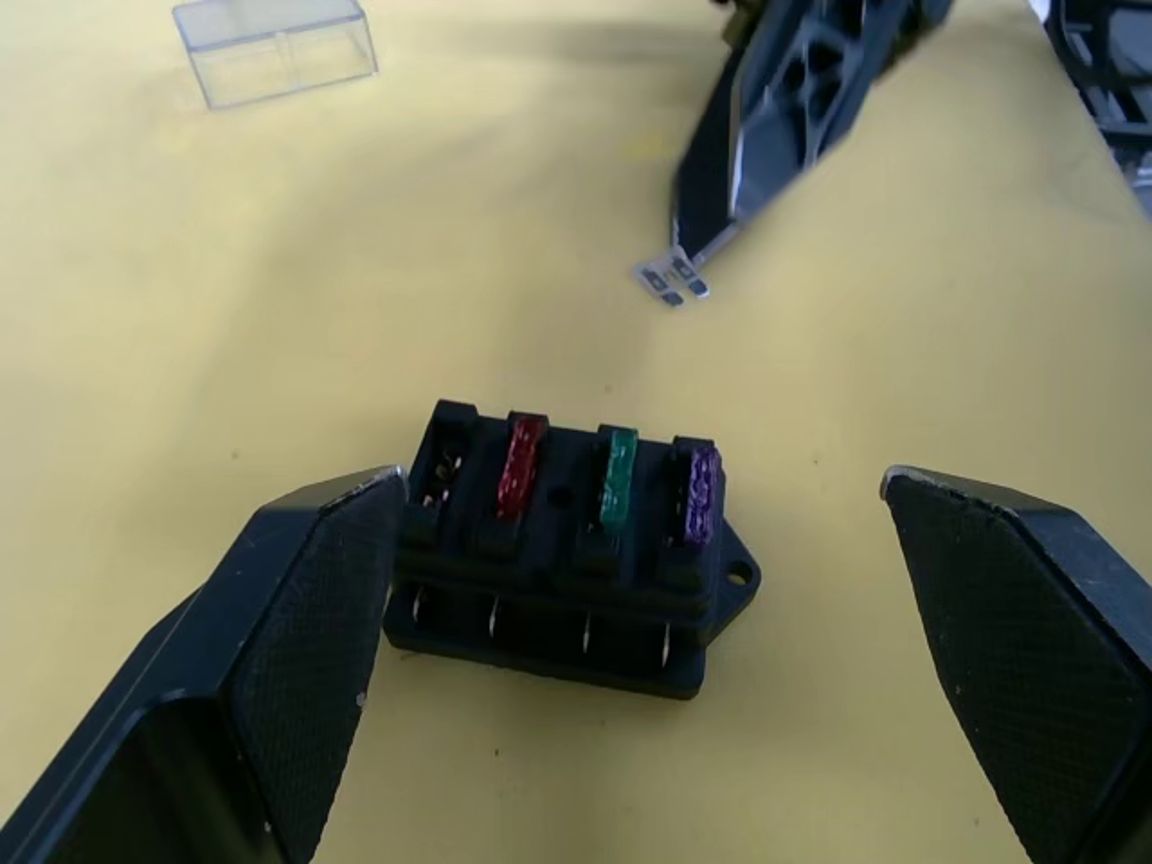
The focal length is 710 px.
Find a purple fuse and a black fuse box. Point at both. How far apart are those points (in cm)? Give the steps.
Purple fuse: pixel (706, 458), depth: about 12.5 cm
Black fuse box: pixel (566, 553), depth: about 12.2 cm
Difference across the image: about 3.0 cm
Depth difference = 12.5 - 12.2 = 0.3 cm
Total distance = sqrt(difference across the image^2 + depth difference^2) = sqrt(3.0^2 + 0.3^2) = 3.0 cm
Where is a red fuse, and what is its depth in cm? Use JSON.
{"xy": [513, 490], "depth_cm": 12.1}
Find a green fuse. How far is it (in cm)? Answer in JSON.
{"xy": [621, 450], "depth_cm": 12.6}
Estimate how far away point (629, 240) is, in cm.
21.3
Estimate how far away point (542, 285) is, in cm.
20.3
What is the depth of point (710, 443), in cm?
13.0
